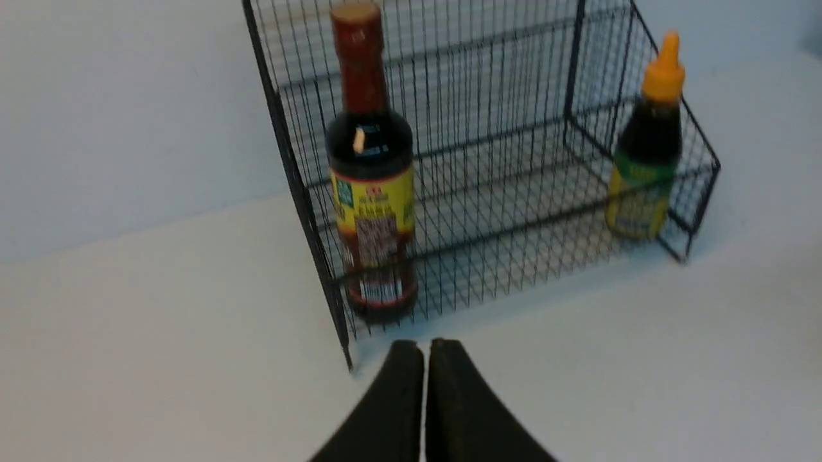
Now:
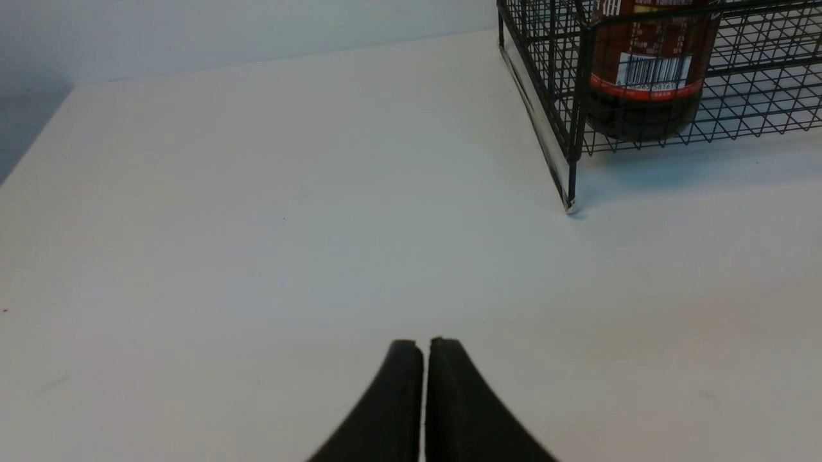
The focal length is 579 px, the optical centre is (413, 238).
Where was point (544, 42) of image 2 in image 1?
[322, 240]
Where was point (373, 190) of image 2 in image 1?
[209, 375]
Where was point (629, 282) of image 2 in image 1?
hidden
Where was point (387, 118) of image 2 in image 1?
[213, 301]
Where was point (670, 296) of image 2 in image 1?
hidden
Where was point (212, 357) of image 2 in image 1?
out of view
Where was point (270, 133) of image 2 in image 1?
[117, 329]
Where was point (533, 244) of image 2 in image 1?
[327, 405]
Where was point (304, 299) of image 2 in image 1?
out of view
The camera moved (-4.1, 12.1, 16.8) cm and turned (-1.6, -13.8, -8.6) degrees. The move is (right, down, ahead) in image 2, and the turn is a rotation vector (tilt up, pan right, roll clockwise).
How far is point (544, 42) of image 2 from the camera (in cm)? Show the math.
Match in image 1: (322, 240)
Lens distortion: small
Without the rotation = (322, 240) rotated by (1.6, 13.8, 8.6) degrees = (464, 221)
Disparity in y = 221 − 42 = 179 px
Pixels from centre = 221 − 238 = -17 px
Depth = (focal length × move down − pixels from centre × move ahead) ÷ disparity = (579 × 12.1 − (-17) × 16.8) ÷ 179 = (7005.9 − (-285.6)) ÷ 179 = 7291.5 ÷ 179 = 40.7 cm
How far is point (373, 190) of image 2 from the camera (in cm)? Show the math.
Match in image 1: (209, 375)
Lens distortion: small
Without the rotation = (209, 375) rotated by (1.6, 13.8, 8.6) degrees = (341, 331)
Disparity in y = 331 − 190 = 141 px
Pixels from centre = 331 − 238 = 93 px
Depth = (focal length × move down − pixels from centre × move ahead) ÷ disparity = (579 × 12.1 − 93 × 16.8) ÷ 141 = (7005.9 − 1562.4) ÷ 141 = 5443.5 ÷ 141 = 38.6 cm
